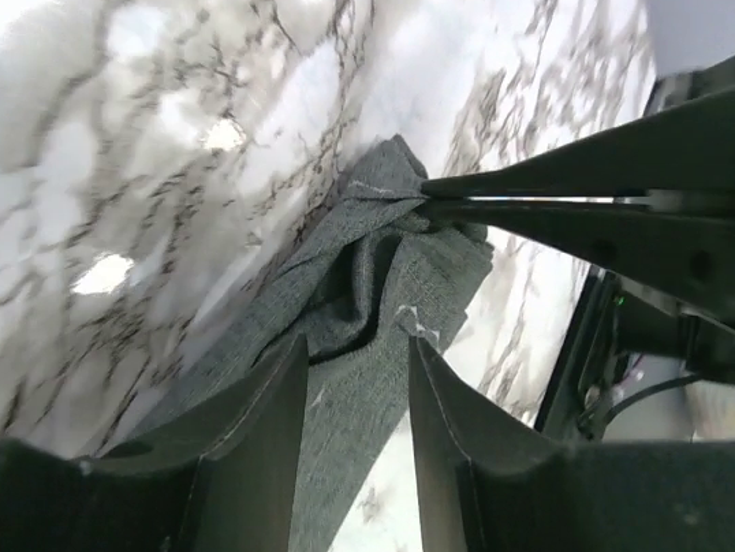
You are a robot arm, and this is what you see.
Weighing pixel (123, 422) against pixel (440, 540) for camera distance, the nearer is pixel (440, 540).
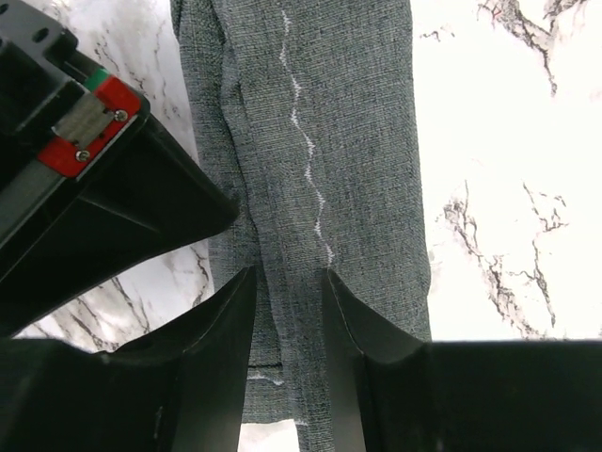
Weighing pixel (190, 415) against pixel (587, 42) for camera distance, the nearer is pixel (190, 415).
